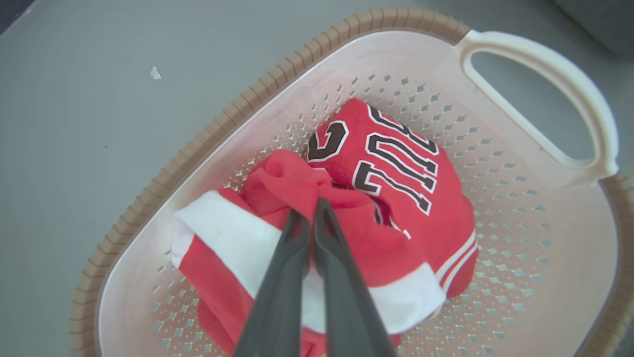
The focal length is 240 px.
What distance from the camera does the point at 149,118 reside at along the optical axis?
0.955ft

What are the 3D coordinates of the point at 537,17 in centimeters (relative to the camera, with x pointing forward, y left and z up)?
(29.3, -28.9, 20.4)

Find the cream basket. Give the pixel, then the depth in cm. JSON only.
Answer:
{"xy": [540, 84], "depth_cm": 30.5}

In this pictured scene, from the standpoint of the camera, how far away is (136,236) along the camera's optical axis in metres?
0.131

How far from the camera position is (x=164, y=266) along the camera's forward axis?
0.157 m

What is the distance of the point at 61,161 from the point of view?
0.921 feet

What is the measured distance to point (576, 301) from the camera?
0.408ft

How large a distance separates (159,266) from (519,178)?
24.2 centimetres

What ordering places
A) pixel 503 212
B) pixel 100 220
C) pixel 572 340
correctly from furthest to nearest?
pixel 100 220
pixel 503 212
pixel 572 340

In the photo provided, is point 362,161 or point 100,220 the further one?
point 100,220

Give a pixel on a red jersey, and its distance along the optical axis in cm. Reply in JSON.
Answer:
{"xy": [396, 168], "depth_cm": 15.7}

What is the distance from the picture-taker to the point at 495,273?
6.99 inches

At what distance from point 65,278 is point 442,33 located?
0.427m

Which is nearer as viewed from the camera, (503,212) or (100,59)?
(503,212)

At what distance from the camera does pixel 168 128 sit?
0.290 meters

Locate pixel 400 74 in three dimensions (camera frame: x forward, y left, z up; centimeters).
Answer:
(15.6, -5.5, 6.5)

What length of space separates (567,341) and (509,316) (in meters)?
0.037

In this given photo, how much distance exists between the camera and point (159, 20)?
1.027ft

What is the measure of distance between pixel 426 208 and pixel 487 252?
0.273 ft
